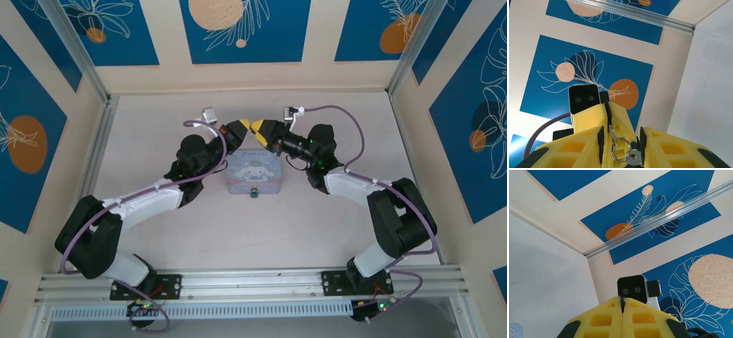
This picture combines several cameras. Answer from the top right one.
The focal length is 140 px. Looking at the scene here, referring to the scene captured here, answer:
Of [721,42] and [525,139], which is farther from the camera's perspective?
[525,139]

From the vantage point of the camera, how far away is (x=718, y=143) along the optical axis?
339 mm

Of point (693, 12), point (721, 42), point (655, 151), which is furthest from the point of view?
point (693, 12)

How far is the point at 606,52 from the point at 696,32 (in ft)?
1.439

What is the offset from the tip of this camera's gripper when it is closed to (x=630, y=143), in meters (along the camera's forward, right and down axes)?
(0.021, 0.008, 0.016)

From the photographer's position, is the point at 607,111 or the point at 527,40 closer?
the point at 607,111

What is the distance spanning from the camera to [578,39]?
0.719 meters

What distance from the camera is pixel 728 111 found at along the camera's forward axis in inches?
13.33

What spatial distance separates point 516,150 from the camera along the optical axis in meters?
0.702

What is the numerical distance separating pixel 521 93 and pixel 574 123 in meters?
0.760

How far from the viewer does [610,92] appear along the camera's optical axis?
717mm

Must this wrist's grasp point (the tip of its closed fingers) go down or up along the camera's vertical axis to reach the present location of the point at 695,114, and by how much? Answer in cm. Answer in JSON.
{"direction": "down", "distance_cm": 7.1}

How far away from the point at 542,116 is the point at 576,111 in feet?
2.102

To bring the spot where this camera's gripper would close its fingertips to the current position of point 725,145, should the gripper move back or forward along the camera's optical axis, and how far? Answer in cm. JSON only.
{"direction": "forward", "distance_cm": 22.6}

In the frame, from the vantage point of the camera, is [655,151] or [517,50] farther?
[517,50]

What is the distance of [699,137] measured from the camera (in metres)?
0.413

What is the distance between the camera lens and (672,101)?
0.720 m

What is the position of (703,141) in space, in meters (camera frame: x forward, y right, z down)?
(0.393, 0.241, 0.168)

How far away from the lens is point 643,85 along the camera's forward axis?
72.1cm

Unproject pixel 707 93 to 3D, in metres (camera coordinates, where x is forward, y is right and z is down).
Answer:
(0.434, 0.278, 0.034)

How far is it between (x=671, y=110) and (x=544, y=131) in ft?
2.189

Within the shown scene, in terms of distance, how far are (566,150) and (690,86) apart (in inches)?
22.29

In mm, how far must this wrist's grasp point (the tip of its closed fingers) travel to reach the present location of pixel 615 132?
13

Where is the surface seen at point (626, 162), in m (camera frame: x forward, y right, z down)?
(0.115, 0.006, 0.066)

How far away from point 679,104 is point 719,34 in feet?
0.990

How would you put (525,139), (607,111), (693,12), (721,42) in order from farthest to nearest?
(525,139), (693,12), (721,42), (607,111)

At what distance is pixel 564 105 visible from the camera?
2.331ft
